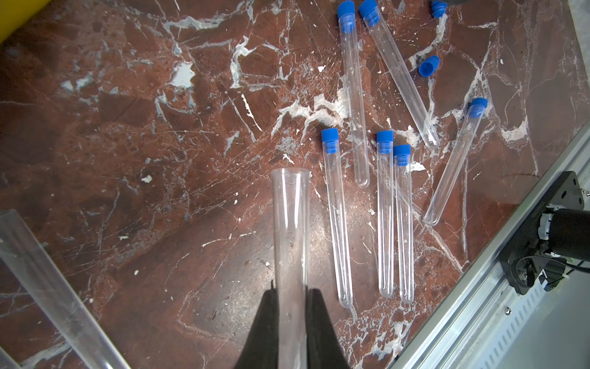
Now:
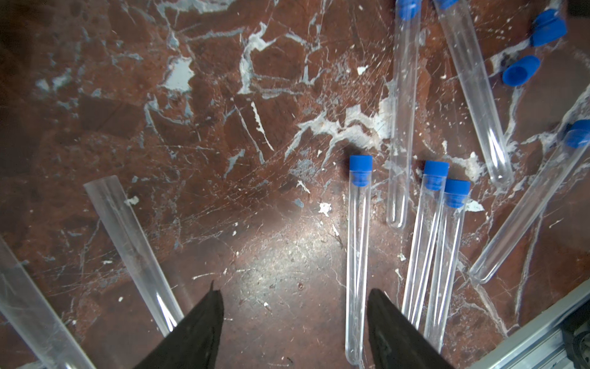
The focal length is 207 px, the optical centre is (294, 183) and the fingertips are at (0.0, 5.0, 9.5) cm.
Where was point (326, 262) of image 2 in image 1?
[312, 221]
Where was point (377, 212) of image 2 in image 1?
[347, 175]
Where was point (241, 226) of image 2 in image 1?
[241, 195]
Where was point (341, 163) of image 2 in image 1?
[315, 138]
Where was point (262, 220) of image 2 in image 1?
[258, 189]
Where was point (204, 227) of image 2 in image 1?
[209, 198]
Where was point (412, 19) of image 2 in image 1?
[351, 32]
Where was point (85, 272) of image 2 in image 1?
[102, 249]
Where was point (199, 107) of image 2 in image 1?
[200, 99]
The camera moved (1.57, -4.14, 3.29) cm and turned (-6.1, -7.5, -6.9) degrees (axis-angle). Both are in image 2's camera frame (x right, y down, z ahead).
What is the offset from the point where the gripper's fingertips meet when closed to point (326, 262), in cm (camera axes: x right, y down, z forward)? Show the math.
Match in image 1: (312, 221)
Lens distortion: small
Corrected for the turn = (312, 221) rotated by (6.1, 7.5, 6.9) degrees = (336, 203)
Disparity in y = 203 - 262 = -59 px
Pixels from centre = 203 - 183 = 20 px
Depth = (focal length · move down - pixels from centre · move ahead) / disparity = (207 · (-4.14) - 20 · 3.29) / (-59) = (-856.98 - 65.8) / (-59) = -922.78 / (-59) = 15.6 cm
Right of the camera ≈ 2.4 cm
Down from the camera ≈ 5.6 cm
From the fingertips = (right, down, depth) - fingertips = (2.4, 5.6, 15.6) - (0.0, 5.0, 9.5) = (2.4, 0.6, 6.1) cm
If I closed now, would that point be between the fingertips? no
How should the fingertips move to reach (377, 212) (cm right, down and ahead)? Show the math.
Match in image 1: (347, 175)
Lens distortion: small, but non-square pixels can throw off triangulation
Depth by eye ≈ 16.4 cm
Right of the camera ≈ 6.6 cm
Down from the camera ≈ 2.1 cm
From the fingertips = (right, down, depth) - fingertips = (6.6, 2.1, 16.4) - (0.0, 5.0, 9.5) = (6.6, -2.9, 6.9) cm
If I closed now, would that point be between the fingertips? no
